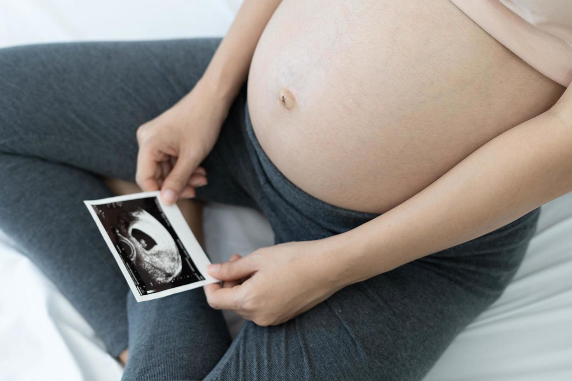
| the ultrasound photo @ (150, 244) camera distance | 52.9 centimetres. |
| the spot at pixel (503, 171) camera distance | 43.4 centimetres. |
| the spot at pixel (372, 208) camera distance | 50.3 centimetres. |
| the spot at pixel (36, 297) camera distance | 57.1 centimetres. |
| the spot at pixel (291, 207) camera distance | 53.9 centimetres. |
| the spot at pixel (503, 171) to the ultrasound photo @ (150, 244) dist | 27.8 centimetres. |
